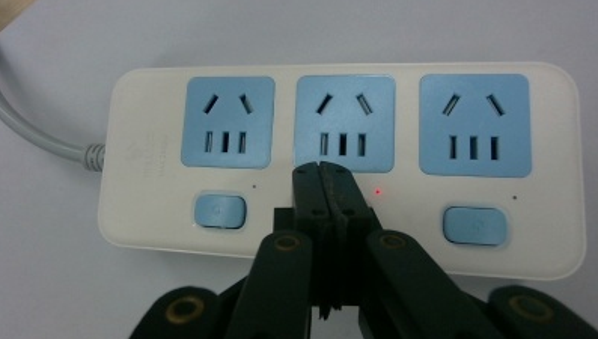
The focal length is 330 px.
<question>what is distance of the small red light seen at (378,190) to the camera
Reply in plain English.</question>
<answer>Depth: 4.3 inches.</answer>
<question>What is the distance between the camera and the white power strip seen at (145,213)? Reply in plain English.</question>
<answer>Somewhere near 4.7 inches.</answer>
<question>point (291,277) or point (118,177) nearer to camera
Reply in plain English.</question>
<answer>Point (291,277) sits closer.</answer>
